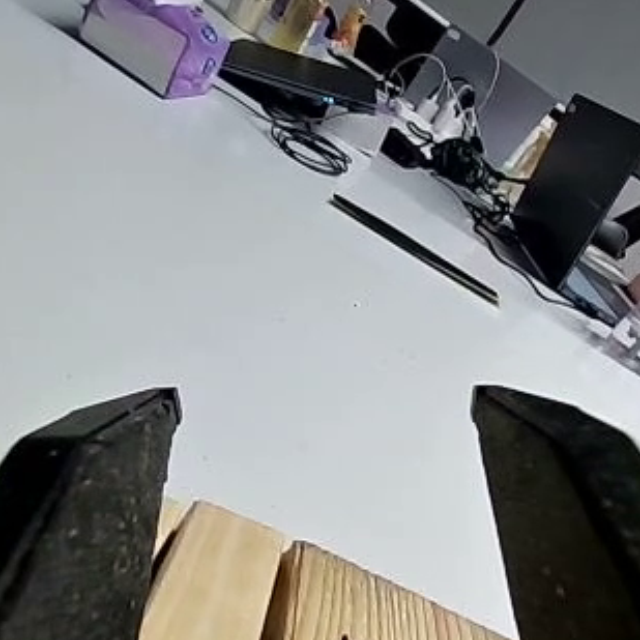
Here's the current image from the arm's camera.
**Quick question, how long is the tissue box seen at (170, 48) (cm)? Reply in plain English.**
Lengthwise, the tissue box seen at (170, 48) comes in at around 12.1 cm.

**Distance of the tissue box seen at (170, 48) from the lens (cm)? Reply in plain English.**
Relative to the camera, the tissue box seen at (170, 48) sits at a depth of 54.1 cm.

